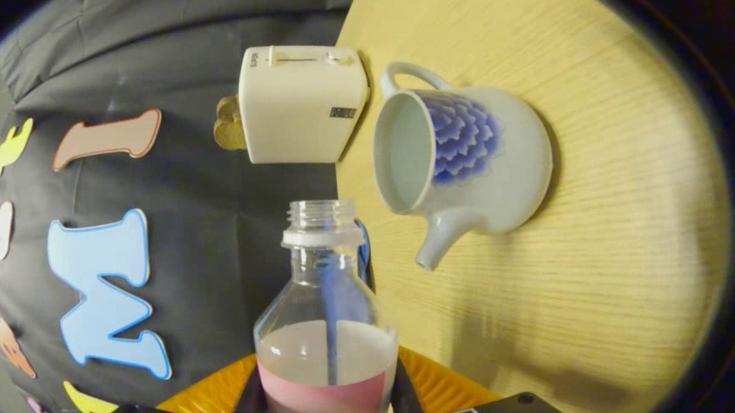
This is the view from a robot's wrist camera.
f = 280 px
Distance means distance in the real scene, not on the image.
The vector from the spot at pixel x=300, y=327 to the spot at pixel x=513, y=327 has a length of 135 millimeters.
Of the spot at pixel x=213, y=310 and the spot at pixel x=350, y=242, nearest the camera position is the spot at pixel x=350, y=242.
The spot at pixel x=151, y=167 sits 423 millimeters from the camera.
From where the picture was taken, the spot at pixel x=513, y=327 is about 138 millimeters away.
